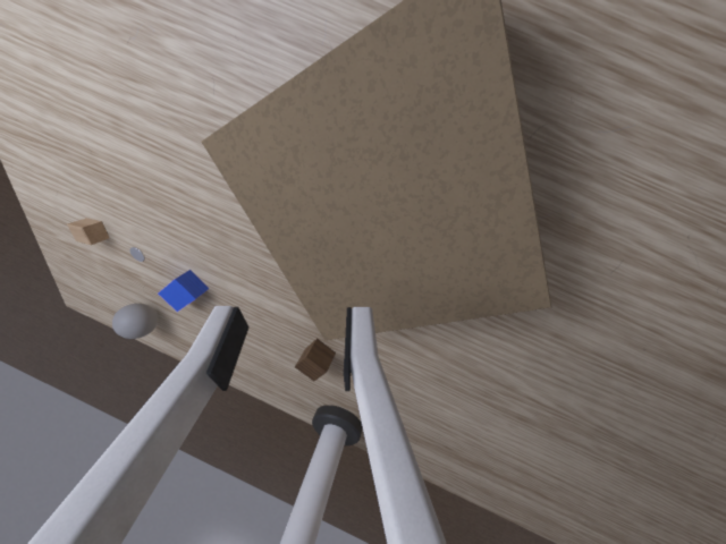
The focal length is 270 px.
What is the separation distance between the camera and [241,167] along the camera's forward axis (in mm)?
190

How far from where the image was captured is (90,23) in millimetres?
241

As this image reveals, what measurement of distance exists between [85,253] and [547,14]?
2.053ft

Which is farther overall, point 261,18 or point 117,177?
point 117,177

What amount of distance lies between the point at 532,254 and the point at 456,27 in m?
0.13

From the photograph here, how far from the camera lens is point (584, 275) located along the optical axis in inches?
9.44

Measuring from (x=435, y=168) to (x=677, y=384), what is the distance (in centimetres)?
34.6

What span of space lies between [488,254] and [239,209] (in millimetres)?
262

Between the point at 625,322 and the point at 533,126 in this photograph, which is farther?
the point at 625,322

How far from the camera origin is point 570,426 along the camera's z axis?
0.34m

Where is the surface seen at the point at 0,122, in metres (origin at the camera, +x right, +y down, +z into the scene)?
(-0.449, -0.185, 0.330)

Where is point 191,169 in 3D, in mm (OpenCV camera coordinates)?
(-188, -112, 292)

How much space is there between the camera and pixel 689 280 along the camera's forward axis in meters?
0.22

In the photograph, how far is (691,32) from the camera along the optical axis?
15.5 centimetres

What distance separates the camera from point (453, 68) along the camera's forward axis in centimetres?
13.2

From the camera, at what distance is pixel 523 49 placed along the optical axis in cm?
17.6

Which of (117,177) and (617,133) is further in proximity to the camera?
(117,177)
